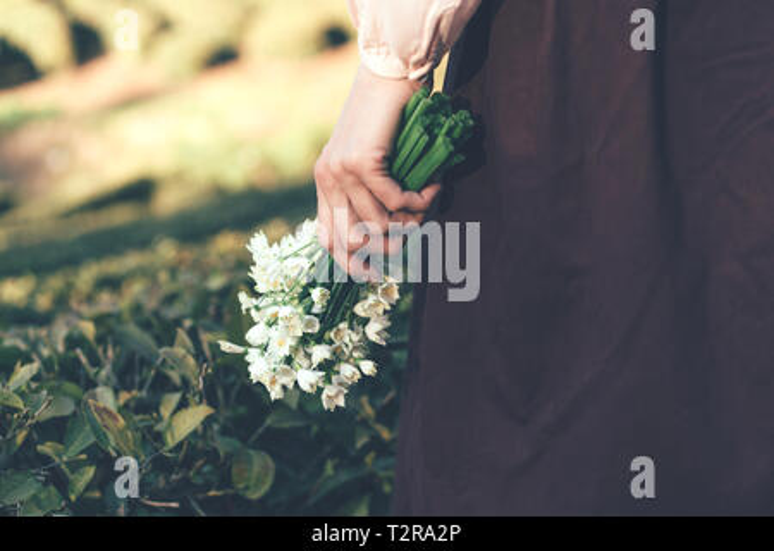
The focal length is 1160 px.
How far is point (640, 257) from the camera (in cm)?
80.0
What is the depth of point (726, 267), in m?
0.80
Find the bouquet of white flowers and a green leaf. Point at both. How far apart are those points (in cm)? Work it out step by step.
Bouquet of white flowers: pixel (320, 305), depth ≈ 90.2 cm
Green leaf: pixel (114, 429), depth ≈ 93.9 cm
Gap in the image plane ≈ 19.8 cm
Depth gap = 93.9 − 90.2 = 3.7 cm
Total distance = √(gap in the image plane² + depth gap²) = √(19.8² + 3.7²) = 20.1 cm
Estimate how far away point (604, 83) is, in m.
0.81
